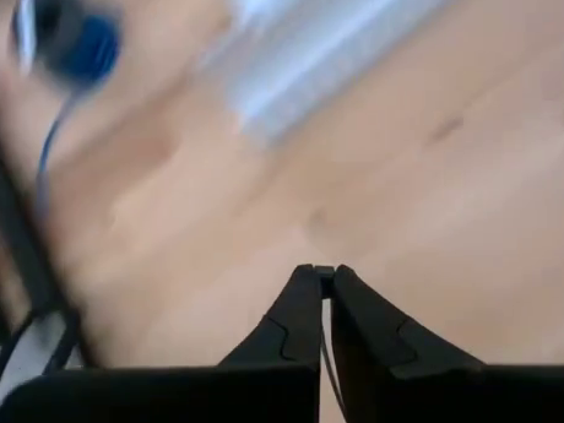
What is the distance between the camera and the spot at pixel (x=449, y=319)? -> 21.8 cm
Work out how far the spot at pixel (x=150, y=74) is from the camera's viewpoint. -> 29.4 cm
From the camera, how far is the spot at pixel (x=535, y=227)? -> 21.3 cm
